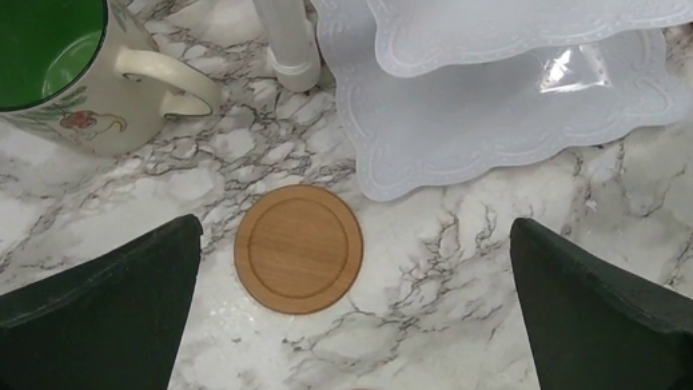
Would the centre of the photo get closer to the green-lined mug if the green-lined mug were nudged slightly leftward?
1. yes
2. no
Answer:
2
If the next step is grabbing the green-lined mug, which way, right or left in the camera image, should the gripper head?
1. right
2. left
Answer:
2
